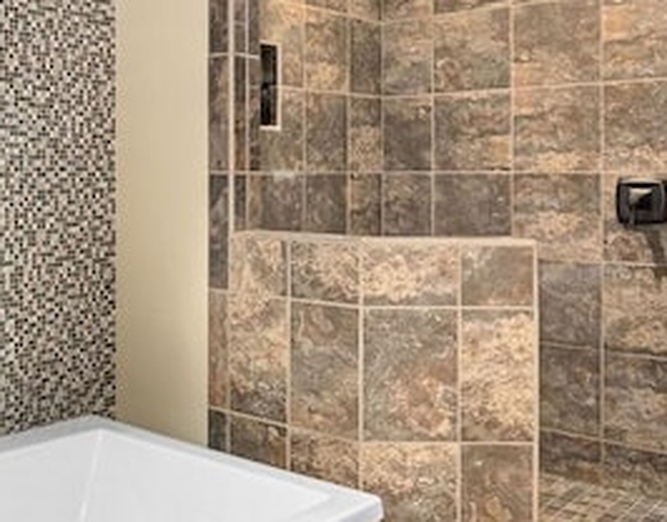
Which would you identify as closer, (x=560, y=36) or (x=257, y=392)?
(x=257, y=392)

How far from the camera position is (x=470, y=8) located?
13.4 ft

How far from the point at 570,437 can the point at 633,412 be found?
0.28m

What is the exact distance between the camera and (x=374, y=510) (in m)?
2.14

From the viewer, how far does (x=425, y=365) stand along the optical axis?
2.55 meters

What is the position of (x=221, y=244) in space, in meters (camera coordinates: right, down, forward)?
(-0.34, -0.05, 2.82)

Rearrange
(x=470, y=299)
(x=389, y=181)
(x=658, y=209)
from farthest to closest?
(x=389, y=181)
(x=658, y=209)
(x=470, y=299)

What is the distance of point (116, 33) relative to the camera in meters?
3.02

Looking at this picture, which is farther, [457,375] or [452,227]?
[452,227]

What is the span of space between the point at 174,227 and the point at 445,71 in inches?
68.3

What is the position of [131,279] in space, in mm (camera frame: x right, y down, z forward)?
(-658, 59, 3056)

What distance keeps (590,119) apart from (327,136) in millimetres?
1061

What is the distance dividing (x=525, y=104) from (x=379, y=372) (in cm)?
182

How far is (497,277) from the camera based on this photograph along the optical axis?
2.53 meters

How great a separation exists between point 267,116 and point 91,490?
1.66 m

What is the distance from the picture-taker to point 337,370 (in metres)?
2.61

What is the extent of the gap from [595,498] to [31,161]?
247 centimetres

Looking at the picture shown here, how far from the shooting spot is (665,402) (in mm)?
3759

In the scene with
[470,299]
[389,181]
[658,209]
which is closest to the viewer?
[470,299]

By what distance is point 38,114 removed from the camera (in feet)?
9.20

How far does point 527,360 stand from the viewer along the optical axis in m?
2.55

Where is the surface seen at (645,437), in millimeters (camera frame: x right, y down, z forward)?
(1176, 662, 3808)

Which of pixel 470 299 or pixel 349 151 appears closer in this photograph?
pixel 470 299
